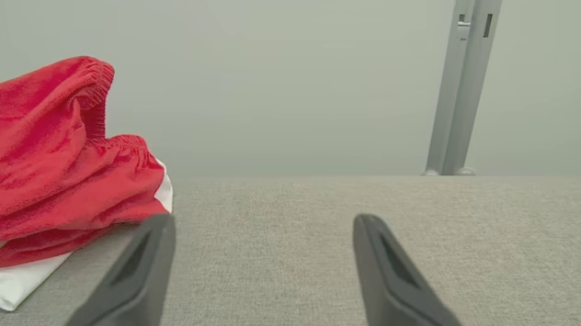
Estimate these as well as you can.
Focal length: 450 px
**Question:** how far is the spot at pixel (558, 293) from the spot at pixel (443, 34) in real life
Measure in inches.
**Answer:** The distance is about 20.4 in.

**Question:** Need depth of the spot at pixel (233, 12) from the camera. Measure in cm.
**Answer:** That's 69.6 cm.

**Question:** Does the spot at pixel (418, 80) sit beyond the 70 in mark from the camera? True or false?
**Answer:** false

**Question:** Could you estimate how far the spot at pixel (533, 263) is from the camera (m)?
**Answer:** Roughly 0.337 m.

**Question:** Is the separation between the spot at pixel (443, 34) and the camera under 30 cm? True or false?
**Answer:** false

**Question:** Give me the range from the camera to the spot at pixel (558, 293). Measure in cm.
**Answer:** 30.7 cm from the camera.

